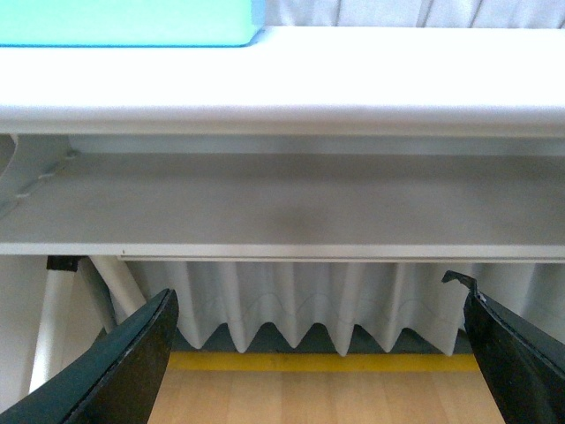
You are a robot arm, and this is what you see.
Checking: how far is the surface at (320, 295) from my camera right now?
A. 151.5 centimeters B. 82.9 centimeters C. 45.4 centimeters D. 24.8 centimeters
B. 82.9 centimeters
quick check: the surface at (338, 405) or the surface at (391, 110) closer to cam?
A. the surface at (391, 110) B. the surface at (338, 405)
A. the surface at (391, 110)
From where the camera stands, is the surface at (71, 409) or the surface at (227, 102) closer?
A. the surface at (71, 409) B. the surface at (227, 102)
A. the surface at (71, 409)
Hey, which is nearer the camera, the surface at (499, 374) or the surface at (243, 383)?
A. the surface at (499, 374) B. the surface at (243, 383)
A. the surface at (499, 374)
